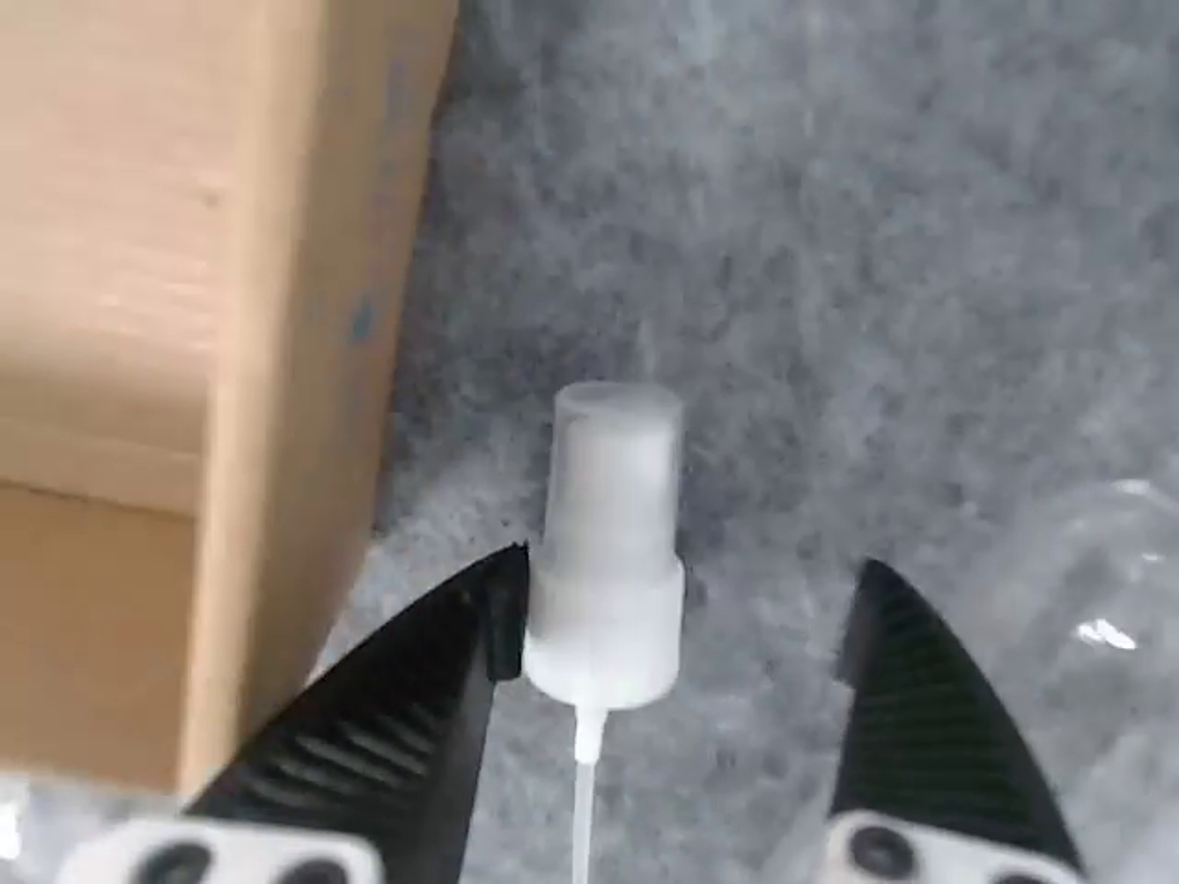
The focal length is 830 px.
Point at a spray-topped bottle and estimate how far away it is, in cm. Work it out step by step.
Position in the image: (608, 569)
Edge pixels: (527, 628), (678, 638)
Size in the image = √((678 - 527)² + (638 - 628)²) = 151 px
Physical size ≈ 2.3 cm
Depth = focal length · physical size / size in the image = 830 · 2.3 / 151 = 12.6 cm
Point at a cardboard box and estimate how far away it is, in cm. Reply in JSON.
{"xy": [214, 157], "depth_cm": 10.9}
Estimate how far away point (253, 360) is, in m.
0.065
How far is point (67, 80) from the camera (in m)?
0.106
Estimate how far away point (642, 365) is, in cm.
11.7
